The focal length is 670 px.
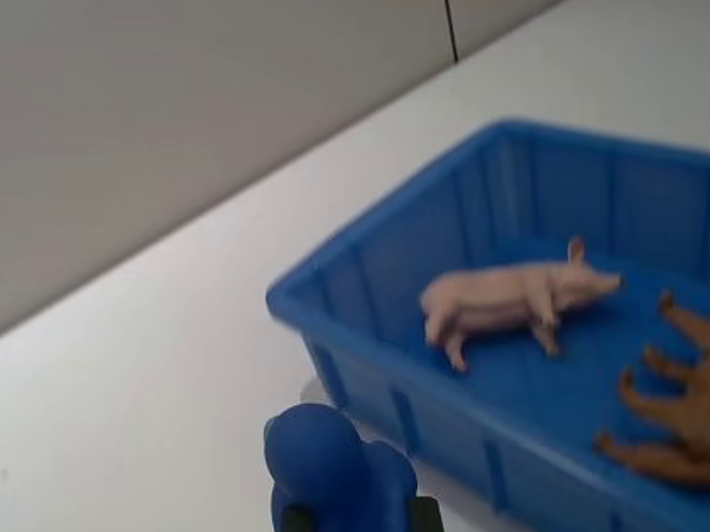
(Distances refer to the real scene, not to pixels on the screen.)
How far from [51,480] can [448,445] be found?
205mm

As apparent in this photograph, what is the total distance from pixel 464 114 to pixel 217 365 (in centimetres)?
30.1

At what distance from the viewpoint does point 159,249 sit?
48.7 cm

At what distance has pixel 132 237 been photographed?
49.1 cm

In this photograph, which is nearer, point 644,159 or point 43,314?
point 644,159

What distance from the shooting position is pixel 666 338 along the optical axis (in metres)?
0.31

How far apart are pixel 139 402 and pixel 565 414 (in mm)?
219

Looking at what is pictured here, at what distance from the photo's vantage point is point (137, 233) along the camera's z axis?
492 mm

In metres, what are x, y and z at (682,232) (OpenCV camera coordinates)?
(0.152, -0.015, 0.316)

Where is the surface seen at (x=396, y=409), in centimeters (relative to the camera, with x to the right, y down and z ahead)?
(1.6, 5.6, 25.8)

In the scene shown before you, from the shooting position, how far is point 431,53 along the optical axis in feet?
2.04

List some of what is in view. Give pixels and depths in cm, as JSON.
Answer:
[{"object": "ribbed box wall", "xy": [457, 412], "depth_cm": 21.3}, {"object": "blue doll", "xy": [335, 510], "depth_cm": 16.7}]

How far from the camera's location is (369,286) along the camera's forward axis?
0.32 meters

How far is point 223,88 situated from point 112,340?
0.686 feet

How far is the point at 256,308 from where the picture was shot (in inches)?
15.82

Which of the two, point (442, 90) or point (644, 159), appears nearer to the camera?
point (644, 159)

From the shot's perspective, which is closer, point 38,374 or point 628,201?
point 628,201

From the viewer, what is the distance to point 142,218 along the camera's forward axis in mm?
492
